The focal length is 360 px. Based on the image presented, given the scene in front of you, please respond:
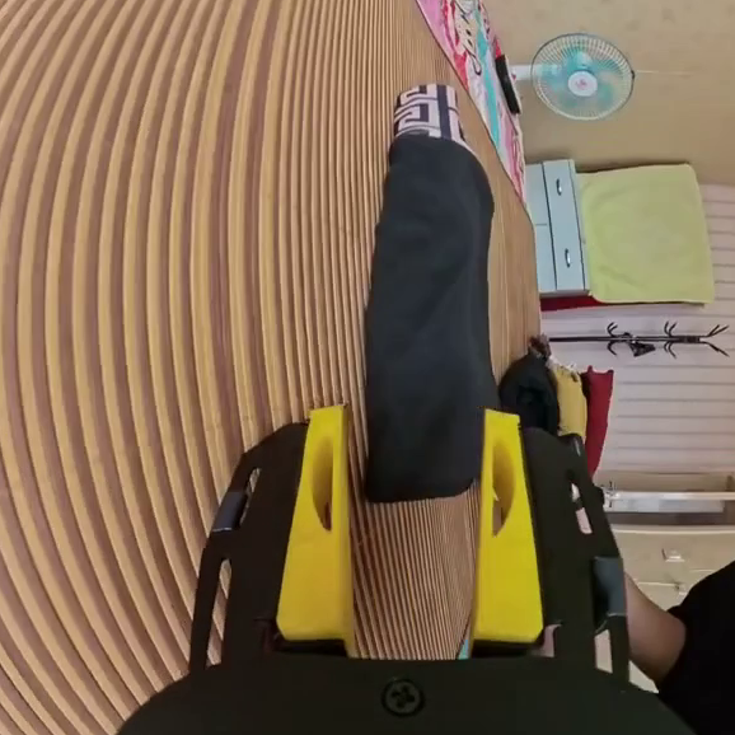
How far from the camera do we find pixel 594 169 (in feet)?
7.300

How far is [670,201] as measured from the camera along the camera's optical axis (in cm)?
188.2

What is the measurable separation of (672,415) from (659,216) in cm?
158.0

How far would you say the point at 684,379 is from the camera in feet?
7.101

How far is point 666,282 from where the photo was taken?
1.968m

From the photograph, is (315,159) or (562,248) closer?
(315,159)

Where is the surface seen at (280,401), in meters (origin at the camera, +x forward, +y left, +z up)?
(0.163, 0.040, -0.015)

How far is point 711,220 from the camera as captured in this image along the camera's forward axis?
196.0cm

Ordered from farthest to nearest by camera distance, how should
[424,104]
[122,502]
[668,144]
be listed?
[668,144]
[424,104]
[122,502]

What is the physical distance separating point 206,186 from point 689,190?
10.348ft

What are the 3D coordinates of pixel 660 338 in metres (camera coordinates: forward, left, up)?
(2.167, -2.198, 0.299)

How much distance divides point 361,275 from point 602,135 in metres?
2.657

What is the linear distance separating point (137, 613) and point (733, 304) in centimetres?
355.4

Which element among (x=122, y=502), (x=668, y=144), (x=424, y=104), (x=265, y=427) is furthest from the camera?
(x=668, y=144)

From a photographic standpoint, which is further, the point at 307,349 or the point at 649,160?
the point at 649,160

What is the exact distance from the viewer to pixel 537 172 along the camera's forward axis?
219.7 centimetres

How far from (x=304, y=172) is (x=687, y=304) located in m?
3.172

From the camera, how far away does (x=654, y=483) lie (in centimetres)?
227.6

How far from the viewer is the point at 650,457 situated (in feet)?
7.696

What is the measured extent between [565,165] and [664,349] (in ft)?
5.199

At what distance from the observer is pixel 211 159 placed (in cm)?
13.3

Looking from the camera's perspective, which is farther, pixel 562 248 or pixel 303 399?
pixel 562 248

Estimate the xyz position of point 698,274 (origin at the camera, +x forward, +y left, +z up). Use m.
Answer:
(1.836, -2.296, 0.776)
